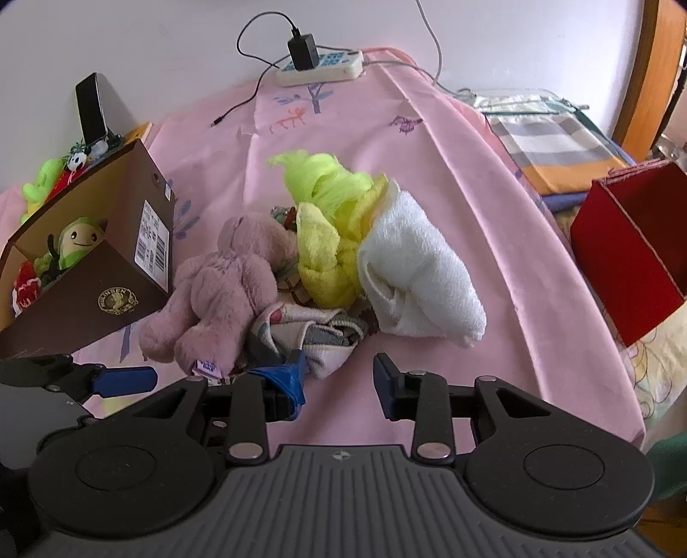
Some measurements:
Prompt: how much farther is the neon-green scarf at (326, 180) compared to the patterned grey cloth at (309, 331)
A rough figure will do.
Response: 6 cm

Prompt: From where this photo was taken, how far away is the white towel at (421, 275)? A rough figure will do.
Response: 22 cm

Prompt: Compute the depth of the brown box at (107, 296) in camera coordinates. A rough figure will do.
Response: 26 cm

